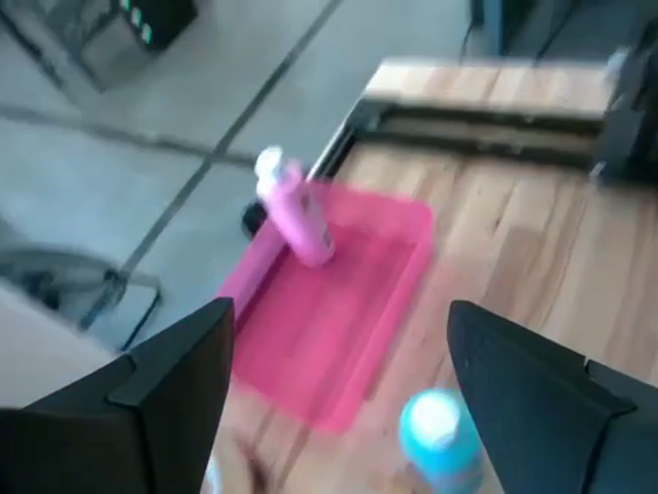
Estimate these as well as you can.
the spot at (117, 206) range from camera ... 232 cm
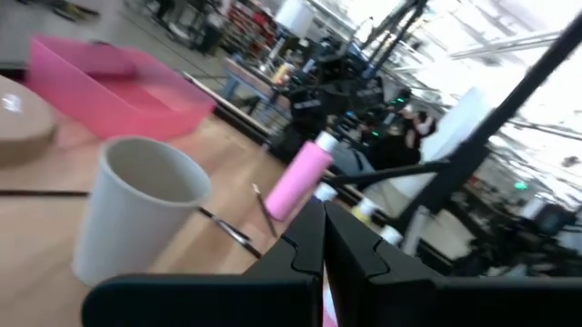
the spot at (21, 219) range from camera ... 25 cm
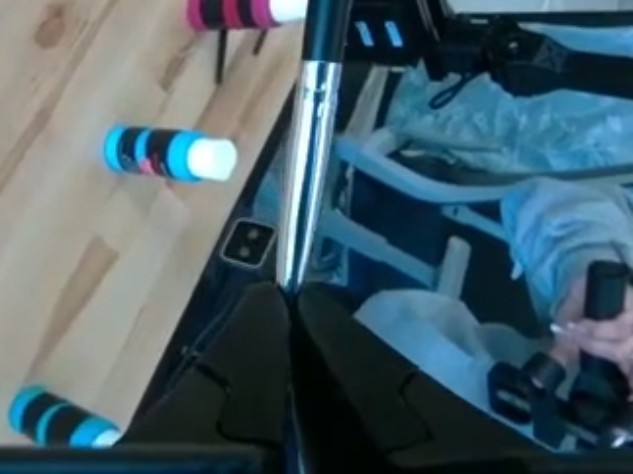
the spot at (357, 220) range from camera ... 157 cm
